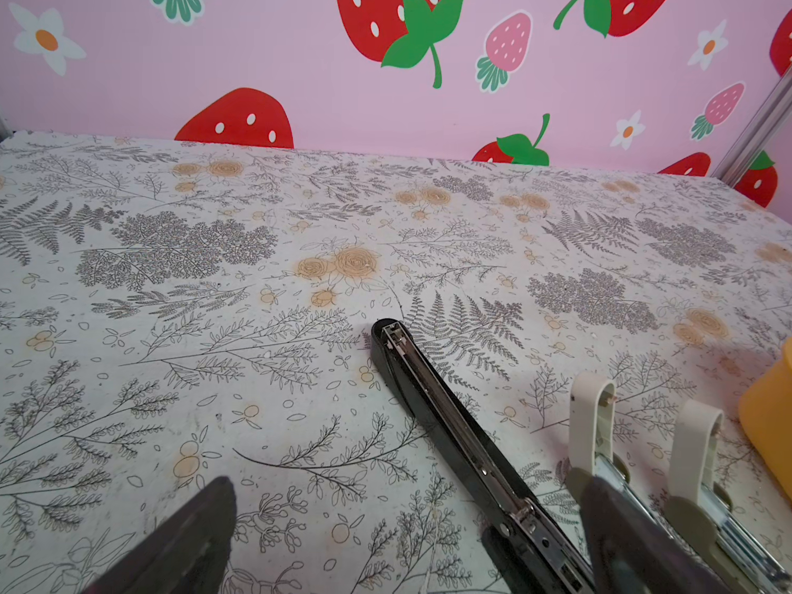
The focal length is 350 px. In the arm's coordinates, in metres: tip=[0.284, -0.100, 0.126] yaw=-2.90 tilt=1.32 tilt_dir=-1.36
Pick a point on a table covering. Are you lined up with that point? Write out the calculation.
Table covering: pixel (193, 289)
Spot straight below the gripper: below the picture
Gap right in the picture ≈ -0.162 m
Gap up in the picture ≈ 0.185 m
Picture right, in the arm's axes = (cos(yaw), sin(yaw)) = (cos(-2.90), sin(-2.90)) = (-0.971, -0.239)
Picture up, in the arm's axes = (-sin(yaw), cos(yaw)) = (0.239, -0.971)
Move = gap right * picture right + gap up * picture up = -0.162 * (-0.971, -0.239) + 0.185 * (0.239, -0.971) = (0.202, -0.141) m
Goal = tip + move = (0.284, -0.100) + (0.202, -0.141) = (0.486, -0.241) m
Distance to move = sqrt(0.202^2 + (-0.141)^2) = 0.246 m
Lined up (within 0.02 m)? 0.246 >= 0.02, so no
